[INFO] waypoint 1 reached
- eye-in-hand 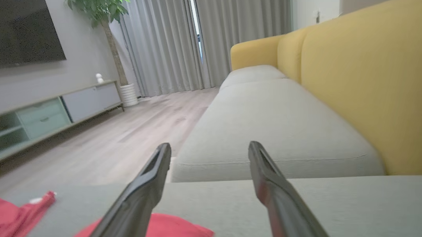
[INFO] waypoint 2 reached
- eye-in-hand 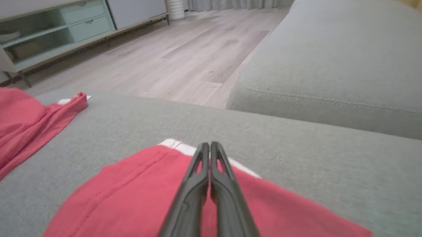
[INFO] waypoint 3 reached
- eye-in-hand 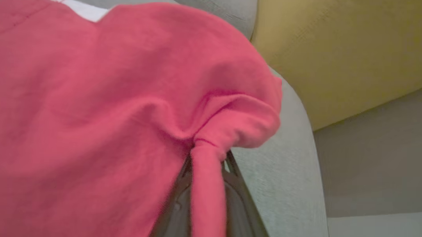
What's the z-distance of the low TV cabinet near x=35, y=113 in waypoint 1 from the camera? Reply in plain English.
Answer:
It's 177.2 cm away.
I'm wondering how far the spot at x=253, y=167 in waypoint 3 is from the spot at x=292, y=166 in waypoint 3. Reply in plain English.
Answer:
They're about 7.2 cm apart.
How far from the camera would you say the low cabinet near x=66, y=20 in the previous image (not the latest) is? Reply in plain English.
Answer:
Its depth is about 164.2 cm.
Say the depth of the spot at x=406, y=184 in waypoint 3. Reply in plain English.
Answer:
Maybe 35.3 cm.
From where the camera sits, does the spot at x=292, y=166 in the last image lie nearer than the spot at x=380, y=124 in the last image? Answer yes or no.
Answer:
yes
